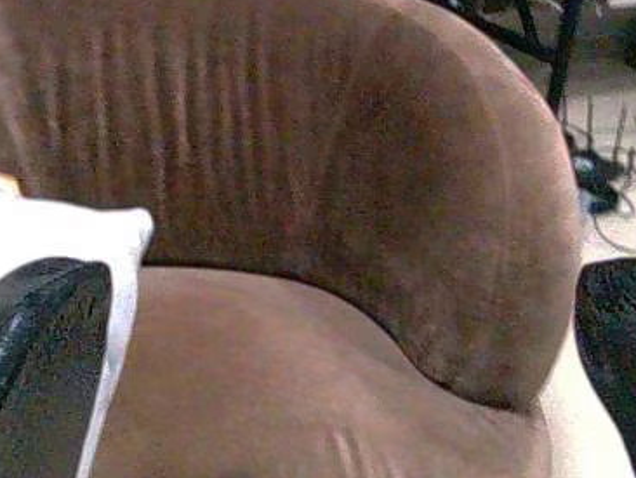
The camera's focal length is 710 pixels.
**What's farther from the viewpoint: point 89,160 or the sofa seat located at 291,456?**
Point 89,160

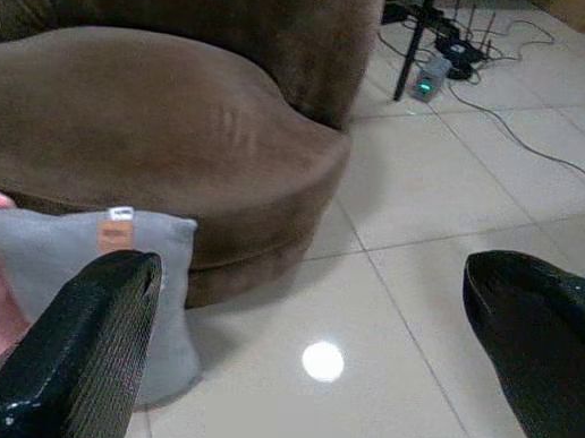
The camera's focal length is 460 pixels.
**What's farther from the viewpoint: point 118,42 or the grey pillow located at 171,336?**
Point 118,42

